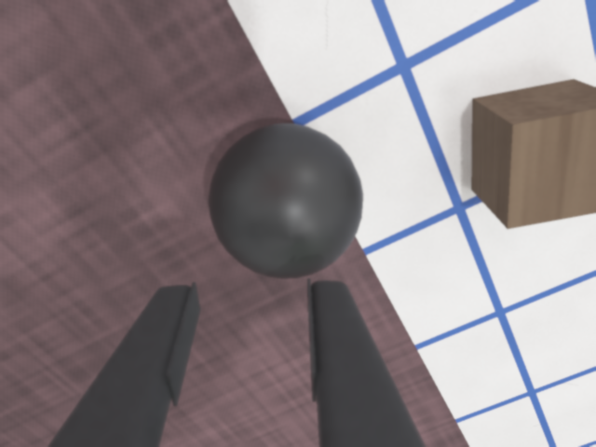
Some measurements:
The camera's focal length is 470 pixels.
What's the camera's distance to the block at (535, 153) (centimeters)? About 11.4 centimeters.
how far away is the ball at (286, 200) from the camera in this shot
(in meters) About 0.102 meters.
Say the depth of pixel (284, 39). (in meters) About 0.121 meters.
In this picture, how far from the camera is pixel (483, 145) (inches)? About 5.1 inches.
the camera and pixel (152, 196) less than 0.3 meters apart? Yes.
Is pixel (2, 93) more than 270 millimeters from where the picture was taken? No.
